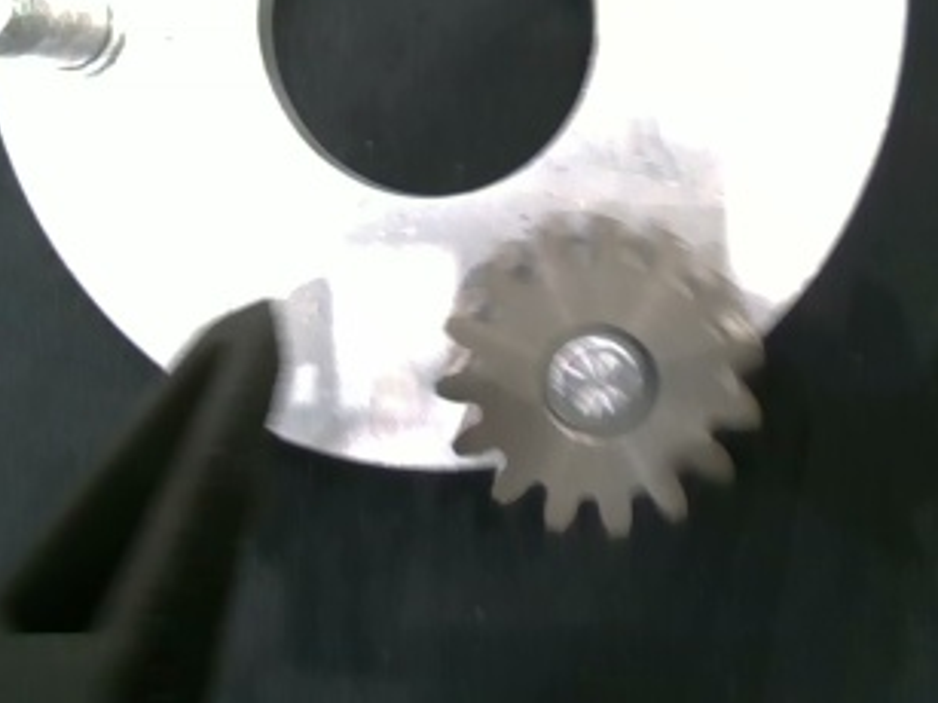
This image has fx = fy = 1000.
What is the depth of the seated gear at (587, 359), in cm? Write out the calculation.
Physical span ≈ 3.5 cm
Edge pixels: (502, 252), (680, 474)
Apparent span = sqrt((680 - 502)^2 + (474 - 252)^2) = 285 px
Distance from the camera = focal length * physical span / apparent span = 1000 * 3.5 / 285 = 12.3 cm
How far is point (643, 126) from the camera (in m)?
0.15
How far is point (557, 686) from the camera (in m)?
0.18
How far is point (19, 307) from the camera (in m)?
0.17
